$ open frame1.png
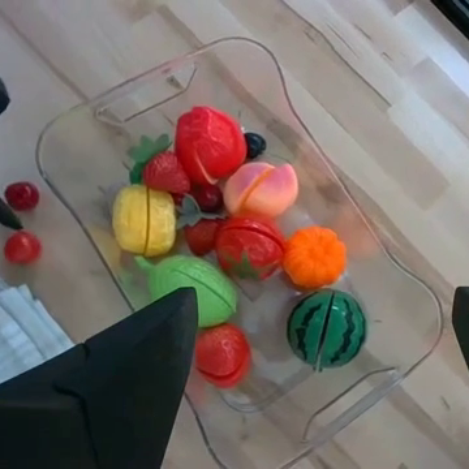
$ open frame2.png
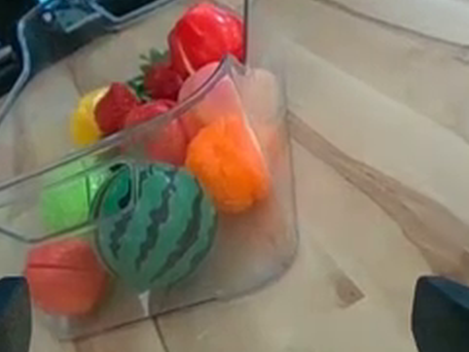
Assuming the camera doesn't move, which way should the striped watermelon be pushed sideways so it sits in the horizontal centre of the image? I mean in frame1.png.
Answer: Left
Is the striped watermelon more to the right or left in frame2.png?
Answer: Left
